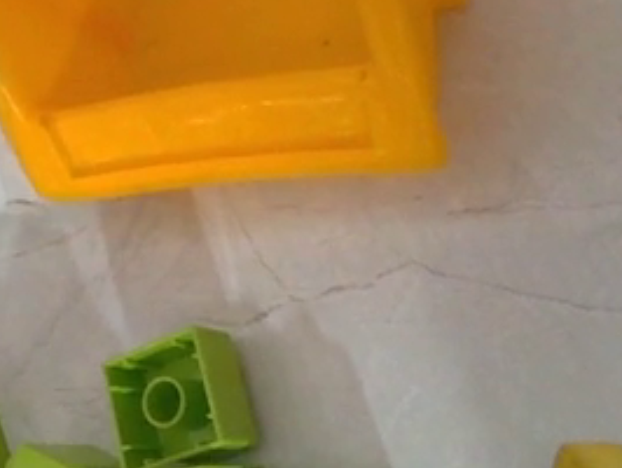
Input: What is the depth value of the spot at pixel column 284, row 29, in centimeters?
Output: 27.3cm
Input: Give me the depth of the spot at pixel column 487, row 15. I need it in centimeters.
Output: 25.1cm
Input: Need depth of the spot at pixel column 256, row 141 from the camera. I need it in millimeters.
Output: 229mm
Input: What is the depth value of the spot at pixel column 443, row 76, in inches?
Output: 10.0in
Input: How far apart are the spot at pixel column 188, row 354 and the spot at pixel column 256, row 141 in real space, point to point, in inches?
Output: 2.5in
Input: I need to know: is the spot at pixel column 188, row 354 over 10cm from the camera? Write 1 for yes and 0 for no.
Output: 1
